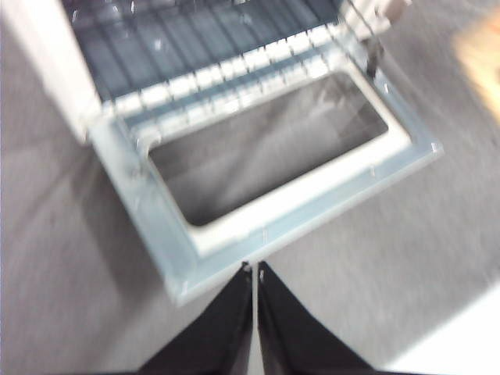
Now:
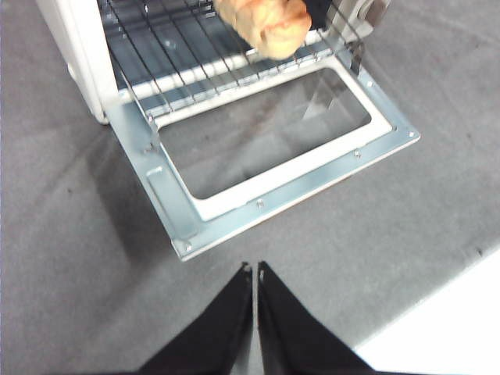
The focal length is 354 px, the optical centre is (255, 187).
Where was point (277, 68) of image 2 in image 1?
[281, 71]
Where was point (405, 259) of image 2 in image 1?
[422, 284]
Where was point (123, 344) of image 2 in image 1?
out of view
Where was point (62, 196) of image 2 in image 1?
[45, 222]
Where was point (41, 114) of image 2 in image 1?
[21, 127]
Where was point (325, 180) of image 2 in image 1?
[336, 201]
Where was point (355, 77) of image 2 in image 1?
[371, 81]
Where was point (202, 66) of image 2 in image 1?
[195, 72]
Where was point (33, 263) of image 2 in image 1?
[14, 300]
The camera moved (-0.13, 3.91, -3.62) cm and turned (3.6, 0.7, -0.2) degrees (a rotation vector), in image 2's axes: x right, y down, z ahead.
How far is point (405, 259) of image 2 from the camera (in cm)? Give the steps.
Same point in image 1: (422, 284)
Lens distortion: small
With the camera's turn undone = (422, 284) rotated by (-3.6, -0.7, 0.2) degrees = (420, 308)
Disparity in y = 308 − 259 = 49 px
Pixels from centre = 308 − 187 = 121 px
Depth = (focal length × move down − pixels from centre × move ahead) / disparity = (354 × 3.91 − 121 × (-3.62)) / 49 = (1384.14 − (-438.02)) / 49 = 1822.16 / 49 = 37.2 cm
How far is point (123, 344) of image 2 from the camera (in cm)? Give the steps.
Same point in image 1: out of view, so can't triangulate
Depth by eye ≈ 29.1 cm
